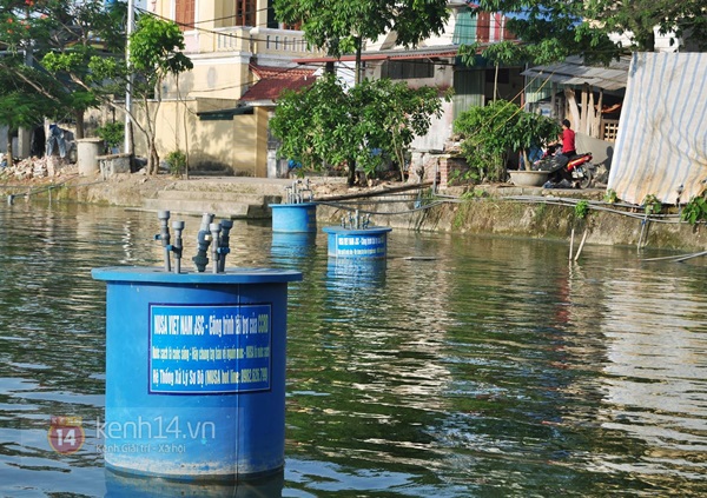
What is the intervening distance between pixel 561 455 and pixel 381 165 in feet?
88.3

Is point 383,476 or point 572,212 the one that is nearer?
point 383,476

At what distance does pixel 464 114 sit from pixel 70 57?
1702cm

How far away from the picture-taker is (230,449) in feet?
21.4

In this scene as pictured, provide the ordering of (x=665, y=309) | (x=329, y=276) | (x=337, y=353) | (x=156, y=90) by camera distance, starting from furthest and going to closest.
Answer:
(x=156, y=90), (x=329, y=276), (x=665, y=309), (x=337, y=353)

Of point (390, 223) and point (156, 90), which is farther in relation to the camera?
point (156, 90)

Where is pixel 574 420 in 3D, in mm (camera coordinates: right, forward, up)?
(1473, 8445, -1147)

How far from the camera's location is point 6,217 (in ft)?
105

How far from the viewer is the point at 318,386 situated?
9445 mm

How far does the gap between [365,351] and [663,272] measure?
10.6 metres

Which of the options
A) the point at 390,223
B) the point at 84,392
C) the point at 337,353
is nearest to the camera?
the point at 84,392

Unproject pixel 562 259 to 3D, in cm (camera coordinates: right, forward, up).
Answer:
(377, 2280, -19)

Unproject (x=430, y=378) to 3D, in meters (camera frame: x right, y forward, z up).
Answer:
(0.61, 9.95, -1.02)

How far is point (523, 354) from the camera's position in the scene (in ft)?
37.2

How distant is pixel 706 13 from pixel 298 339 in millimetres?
18363

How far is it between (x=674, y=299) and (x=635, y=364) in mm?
5848

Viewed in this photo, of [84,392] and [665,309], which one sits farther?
[665,309]

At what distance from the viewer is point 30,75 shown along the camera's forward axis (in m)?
47.7

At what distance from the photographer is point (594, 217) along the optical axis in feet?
88.6

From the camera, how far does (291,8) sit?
3459 centimetres

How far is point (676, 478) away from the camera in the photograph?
704 centimetres

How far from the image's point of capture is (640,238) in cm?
2578

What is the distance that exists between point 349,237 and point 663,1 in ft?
29.8
